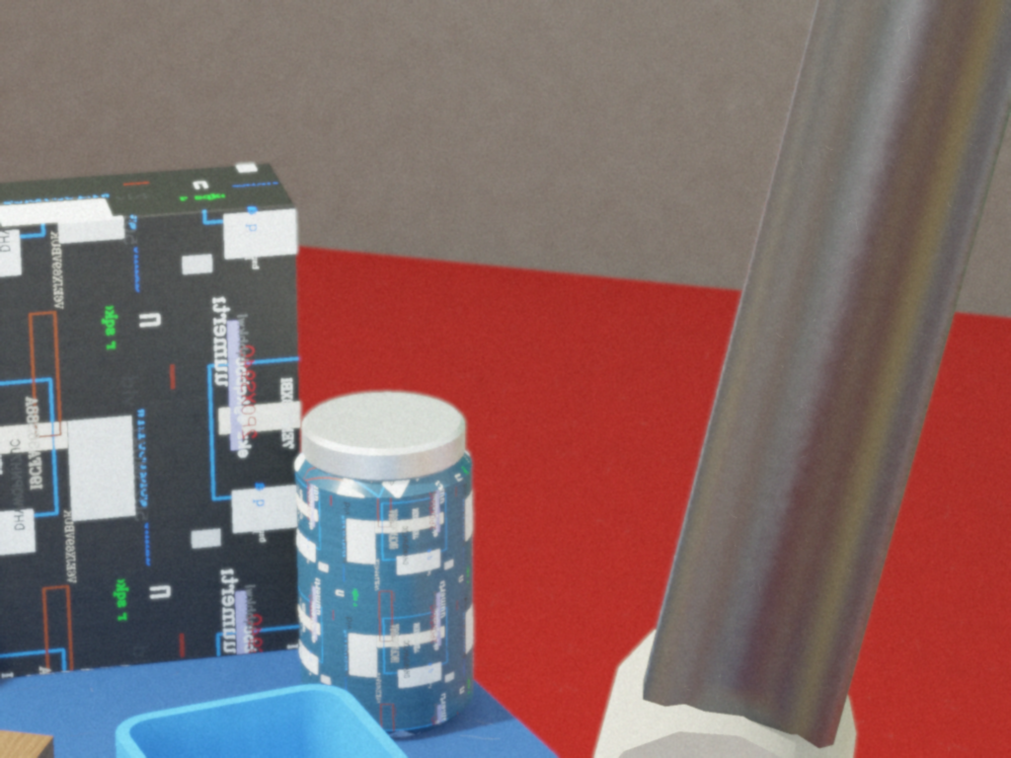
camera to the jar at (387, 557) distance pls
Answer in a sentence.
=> The depth is 1.56 m.
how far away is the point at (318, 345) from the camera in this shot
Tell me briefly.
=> Estimated at 3.78 m.
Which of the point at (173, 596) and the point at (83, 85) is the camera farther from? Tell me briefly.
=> Looks like the point at (83, 85).
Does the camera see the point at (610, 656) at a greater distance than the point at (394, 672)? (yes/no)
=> yes
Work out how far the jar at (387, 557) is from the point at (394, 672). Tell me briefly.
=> Roughly 0.05 m in a straight line.
